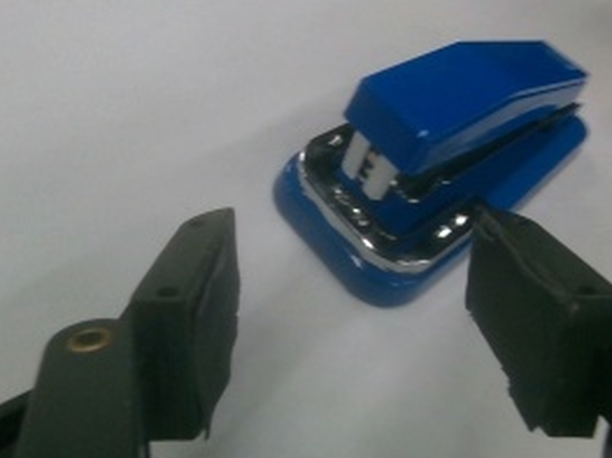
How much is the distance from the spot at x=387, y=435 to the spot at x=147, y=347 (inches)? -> About 3.1 inches
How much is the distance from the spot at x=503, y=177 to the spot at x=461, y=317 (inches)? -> About 2.1 inches
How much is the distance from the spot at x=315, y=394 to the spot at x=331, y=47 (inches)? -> About 5.7 inches
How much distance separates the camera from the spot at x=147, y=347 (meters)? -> About 0.069 meters
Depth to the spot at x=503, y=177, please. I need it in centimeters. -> About 17.3 centimeters
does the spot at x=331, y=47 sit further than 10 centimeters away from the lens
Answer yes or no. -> Yes
